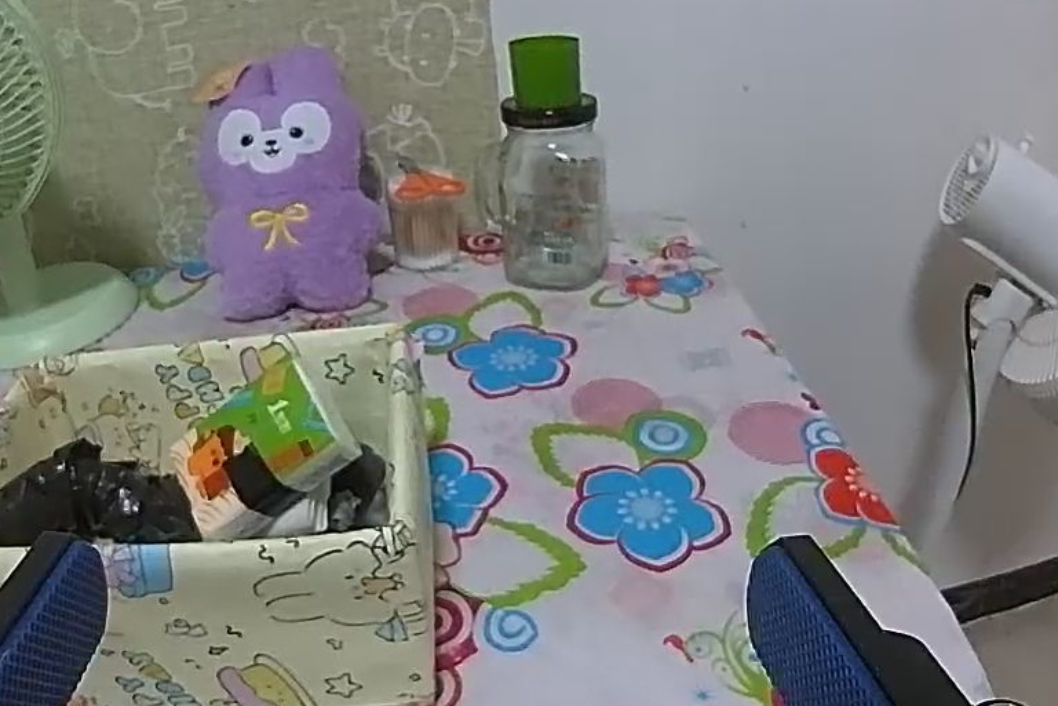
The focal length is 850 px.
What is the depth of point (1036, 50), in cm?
69.2
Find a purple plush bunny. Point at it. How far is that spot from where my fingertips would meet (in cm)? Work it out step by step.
Where the fingertips would meet: at (432, 542), depth ≈ 12.9 cm
Purple plush bunny: at (288, 193), depth ≈ 63.3 cm
Ahead = object depth - fingertip depth = 63.3 - 12.9 = 50.4 cm
Right of the fingertips ≈ -10.4 cm
Down from the fingertips ≈ -12.3 cm
Distance = sqrt(ahead^2 + right^2 + down^2) = sqrt(50.4^2 + (-10.4)^2 + (-12.3)^2) = 52.9 cm
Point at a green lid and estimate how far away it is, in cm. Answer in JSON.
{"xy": [547, 73], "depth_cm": 58.2}
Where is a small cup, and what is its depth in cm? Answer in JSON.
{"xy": [429, 221], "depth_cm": 68.6}
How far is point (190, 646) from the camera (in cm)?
28.9
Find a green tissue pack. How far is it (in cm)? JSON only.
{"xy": [281, 428], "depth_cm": 33.4}
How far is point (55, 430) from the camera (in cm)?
40.2
